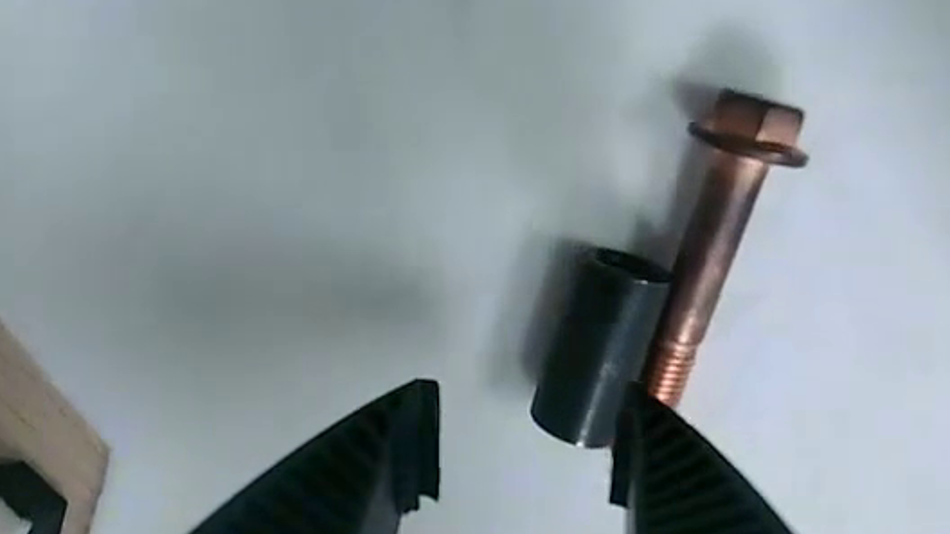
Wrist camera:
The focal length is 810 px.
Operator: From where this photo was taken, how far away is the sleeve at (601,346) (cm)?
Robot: 14.2 centimeters
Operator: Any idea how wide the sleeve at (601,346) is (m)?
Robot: 0.017 meters
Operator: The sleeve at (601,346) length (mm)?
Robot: 36 millimeters
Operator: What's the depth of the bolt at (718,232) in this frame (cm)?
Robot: 14.2 centimeters
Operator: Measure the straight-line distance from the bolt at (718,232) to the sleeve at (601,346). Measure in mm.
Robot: 29 millimeters
